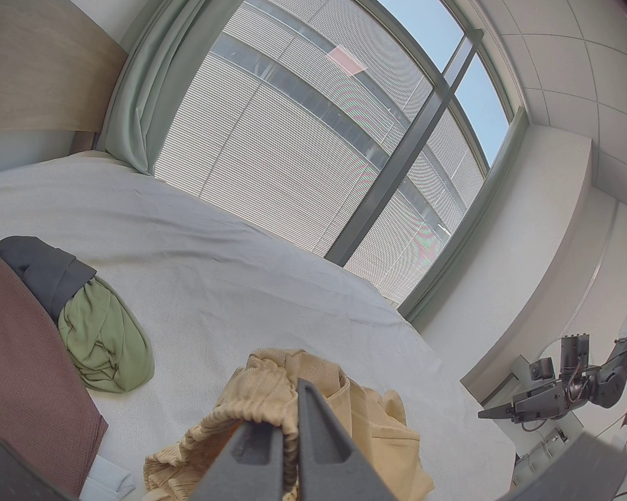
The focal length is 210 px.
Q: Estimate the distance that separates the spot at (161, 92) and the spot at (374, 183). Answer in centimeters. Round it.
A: 139 cm.
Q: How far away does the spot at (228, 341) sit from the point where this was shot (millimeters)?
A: 304 mm.
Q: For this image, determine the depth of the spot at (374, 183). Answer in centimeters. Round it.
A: 151 cm.
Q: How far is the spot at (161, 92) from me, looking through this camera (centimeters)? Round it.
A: 67 cm.
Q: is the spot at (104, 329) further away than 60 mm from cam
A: Yes.
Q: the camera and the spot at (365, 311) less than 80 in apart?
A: Yes.
